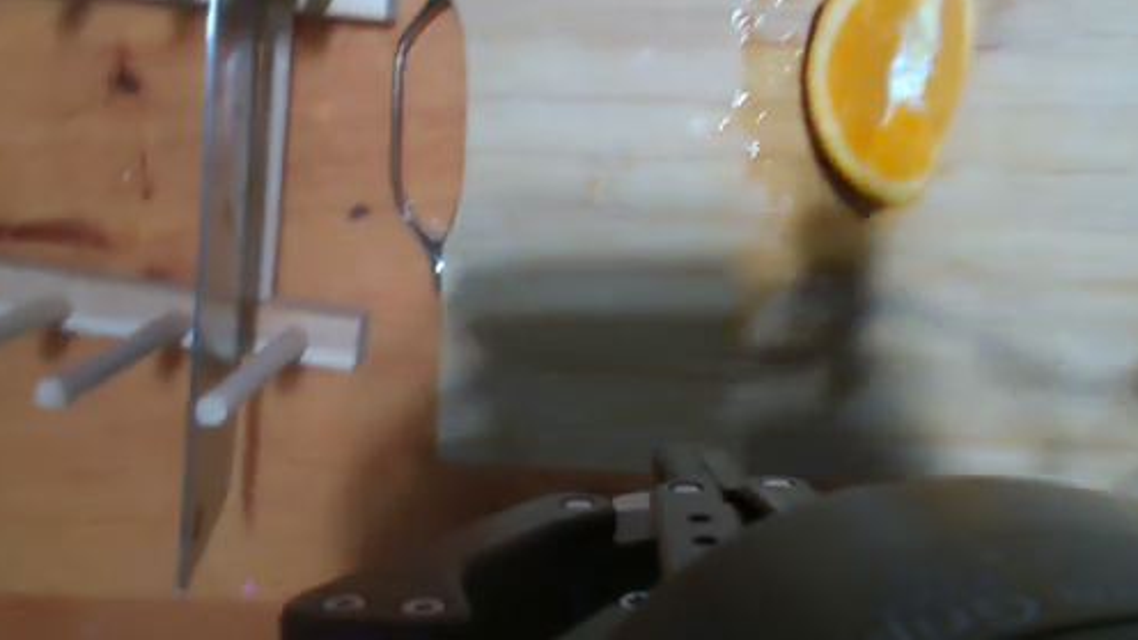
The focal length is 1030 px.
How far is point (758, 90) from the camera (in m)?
0.353
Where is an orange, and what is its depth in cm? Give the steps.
Pixel: (886, 58)
Edges: (811, 40), (961, 90)
Size in pixels = √((961 − 811)² + (90 − 40)²) = 158 px
True size ≈ 4.8 cm
Distance = focal length × true size ÷ size in pixels = 1030 × 4.8 ÷ 158 = 31.3 cm
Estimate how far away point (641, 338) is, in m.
0.366
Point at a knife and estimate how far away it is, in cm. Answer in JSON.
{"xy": [223, 315], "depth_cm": 32.5}
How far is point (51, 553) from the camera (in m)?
0.403
